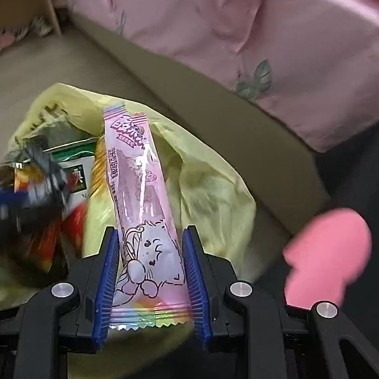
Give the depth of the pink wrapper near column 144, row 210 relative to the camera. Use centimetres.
11.6 cm
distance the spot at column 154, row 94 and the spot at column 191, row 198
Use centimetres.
82.8 cm
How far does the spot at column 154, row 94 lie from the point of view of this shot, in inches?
38.1 in
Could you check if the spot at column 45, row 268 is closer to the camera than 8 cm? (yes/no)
no
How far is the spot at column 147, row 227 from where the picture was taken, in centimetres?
11.3 cm
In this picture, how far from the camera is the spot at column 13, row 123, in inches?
38.8 in
